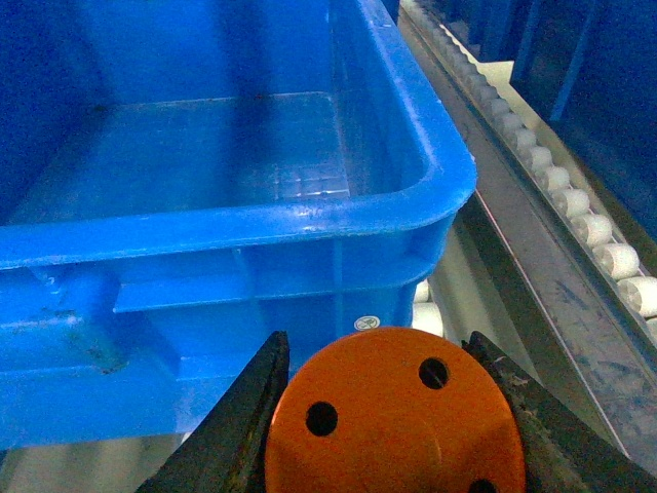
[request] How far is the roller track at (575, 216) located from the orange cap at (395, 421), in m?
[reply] roughly 0.298 metres
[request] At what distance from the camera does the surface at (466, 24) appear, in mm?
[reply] 582 millimetres.
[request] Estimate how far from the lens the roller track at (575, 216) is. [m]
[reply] Looks like 0.306 metres.
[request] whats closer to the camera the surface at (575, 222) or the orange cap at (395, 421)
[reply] Closer: the orange cap at (395, 421)
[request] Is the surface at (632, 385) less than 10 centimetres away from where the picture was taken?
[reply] No.
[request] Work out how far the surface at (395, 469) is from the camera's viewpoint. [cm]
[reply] Its depth is about 6.5 centimetres.
